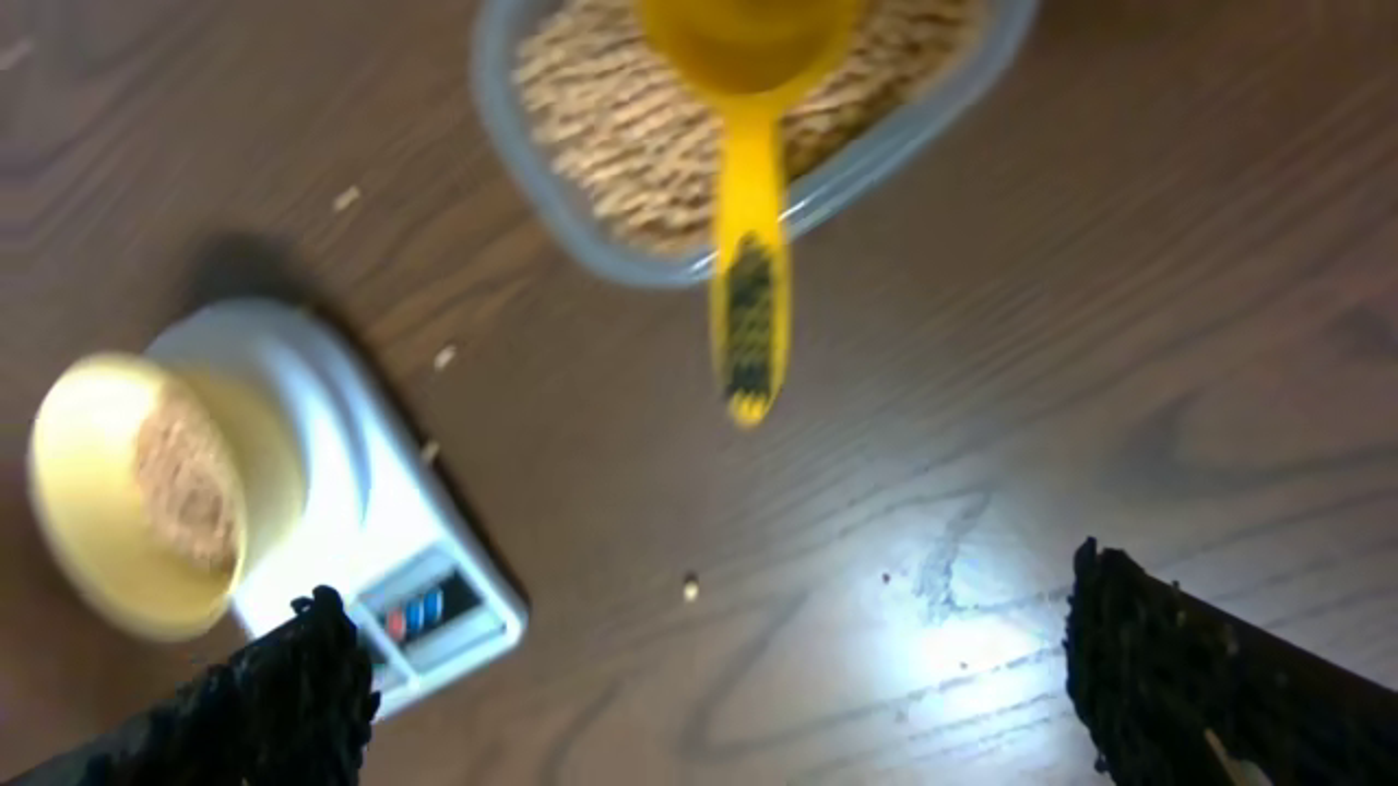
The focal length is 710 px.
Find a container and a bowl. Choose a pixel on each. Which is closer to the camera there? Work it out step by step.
Container: pixel (885, 145), depth ~ 20.1 cm
Bowl: pixel (162, 599), depth ~ 31.9 cm
Comparison: 20.1 < 31.9
Closer to the camera: container
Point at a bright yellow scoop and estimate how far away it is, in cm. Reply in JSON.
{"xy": [750, 51], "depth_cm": 21.5}
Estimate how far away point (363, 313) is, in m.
0.347
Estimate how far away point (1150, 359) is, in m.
0.252
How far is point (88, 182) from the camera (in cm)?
38.5
